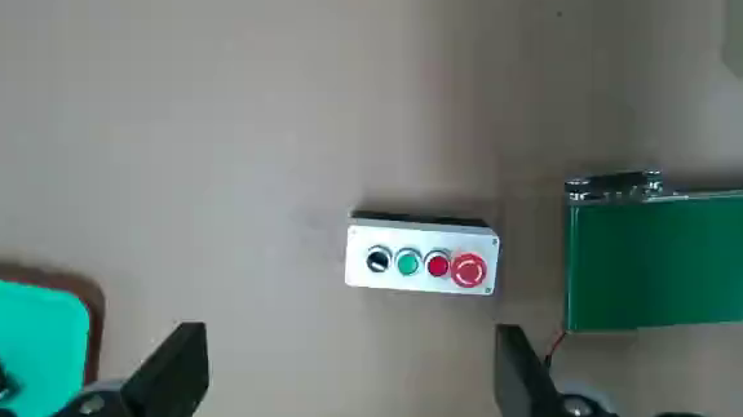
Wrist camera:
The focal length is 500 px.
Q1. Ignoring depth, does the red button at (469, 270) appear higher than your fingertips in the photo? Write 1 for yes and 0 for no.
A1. 1.

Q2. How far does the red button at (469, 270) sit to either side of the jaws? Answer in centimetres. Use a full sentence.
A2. The lateral move that lines the hand up with the red button at (469, 270) is 9.8 cm right.

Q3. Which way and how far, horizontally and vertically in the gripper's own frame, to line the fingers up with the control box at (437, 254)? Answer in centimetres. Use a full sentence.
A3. The sideways and vertical offset from the gripper's axis to the control box at (437, 254) is 6.4 cm right and 9.2 cm down.

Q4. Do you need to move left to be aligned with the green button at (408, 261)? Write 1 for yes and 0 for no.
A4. 0

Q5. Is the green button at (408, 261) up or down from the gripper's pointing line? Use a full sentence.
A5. For pointing at the green button at (408, 261), the required vertical shift in the tool frame is down.

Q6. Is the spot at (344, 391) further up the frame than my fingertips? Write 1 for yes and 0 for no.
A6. 0.

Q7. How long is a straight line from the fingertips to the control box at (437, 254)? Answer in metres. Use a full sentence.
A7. From the end effector fingertips to the control box at (437, 254) it is 0.405 m.

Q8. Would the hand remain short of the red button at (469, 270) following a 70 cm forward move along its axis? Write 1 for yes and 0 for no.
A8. 0

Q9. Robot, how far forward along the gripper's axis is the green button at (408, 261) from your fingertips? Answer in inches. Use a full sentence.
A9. The forward distance from the fingertips along the gripper's axis to the green button at (408, 261) is 15.3 in.

